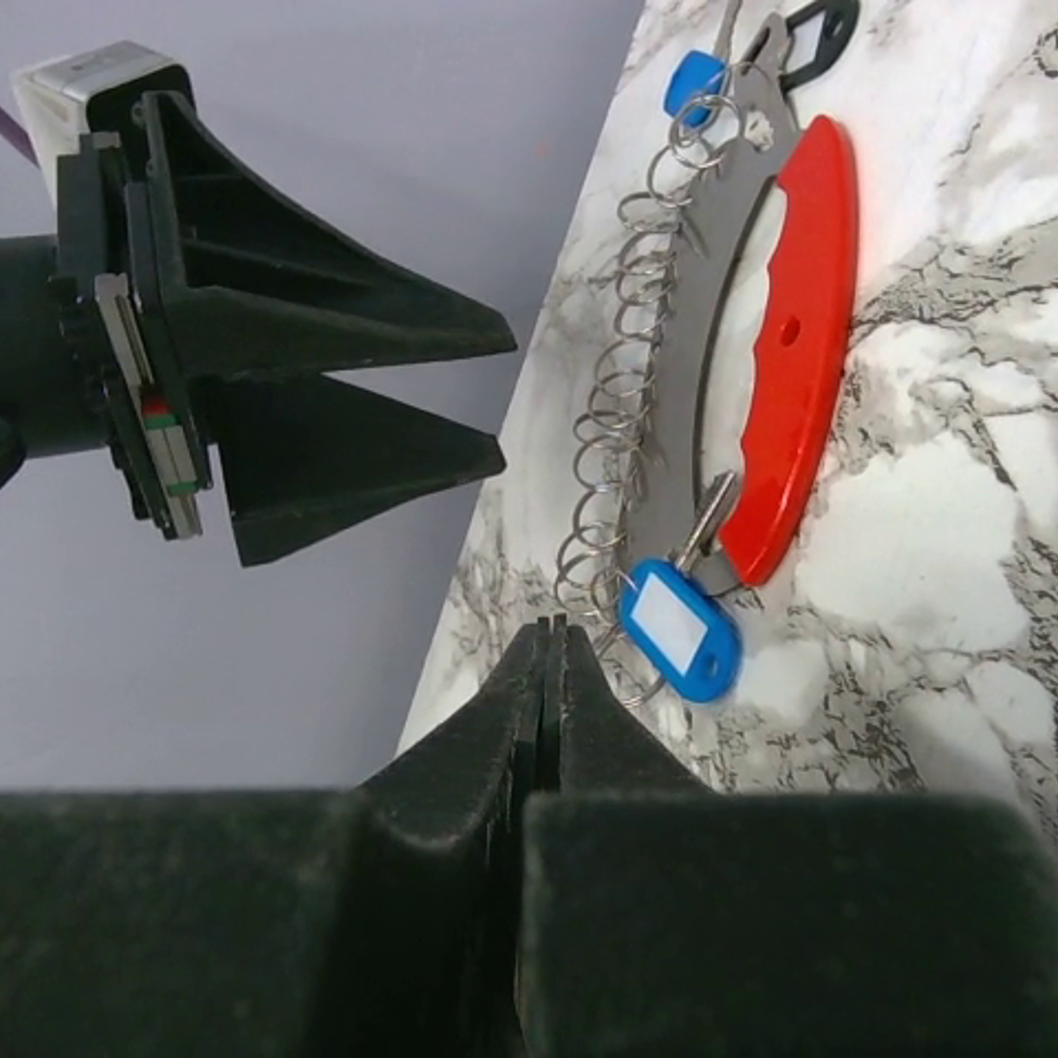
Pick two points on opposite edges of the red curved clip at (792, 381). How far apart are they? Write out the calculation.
True size ≈ 11.2 cm
Endpoints: (759, 582), (836, 123)
Apparent size = √((836 − 759)² + (582 − 123)²) = 465 px
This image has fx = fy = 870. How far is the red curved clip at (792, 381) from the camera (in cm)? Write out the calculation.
Distance from the camera = focal length × true size / apparent size = 870 × 11.2 / 465 = 21.0 cm
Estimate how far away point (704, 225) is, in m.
0.260
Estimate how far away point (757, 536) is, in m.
0.196
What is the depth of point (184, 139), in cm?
23.3
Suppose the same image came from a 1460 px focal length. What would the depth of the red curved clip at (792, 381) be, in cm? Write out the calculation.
Distance from the camera = focal length × true size / apparent size = 1460 × 11.2 / 465 = 35.2 cm
